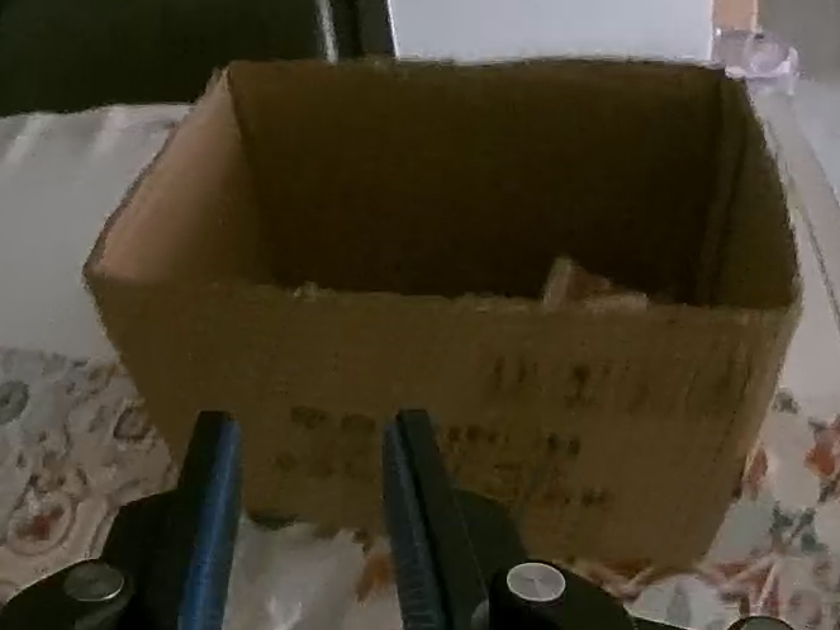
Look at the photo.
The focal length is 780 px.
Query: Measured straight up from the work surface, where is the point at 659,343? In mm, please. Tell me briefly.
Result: Relative to the work surface, the height of the point at 659,343 is 142 millimeters.
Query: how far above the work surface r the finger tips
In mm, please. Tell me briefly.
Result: To bring its tips level with the work surface, the hand must descend 201 millimeters.
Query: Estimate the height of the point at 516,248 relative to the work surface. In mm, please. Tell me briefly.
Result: The point at 516,248 is 53 millimeters above the work surface.
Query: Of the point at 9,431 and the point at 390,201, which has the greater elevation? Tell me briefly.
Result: Of the point at 9,431 and the point at 390,201, the point at 390,201 is higher.
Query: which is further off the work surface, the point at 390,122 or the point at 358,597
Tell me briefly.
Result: The one that's higher is the point at 390,122.
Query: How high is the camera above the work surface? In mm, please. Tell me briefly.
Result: The camera is 307 millimeters above the work surface.
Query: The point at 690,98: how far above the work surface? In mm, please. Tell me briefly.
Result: Measured up from the work surface, the point at 690,98 is at 140 millimeters.
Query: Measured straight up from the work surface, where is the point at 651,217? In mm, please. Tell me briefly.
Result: Measured up from the work surface, the point at 651,217 is at 76 millimeters.
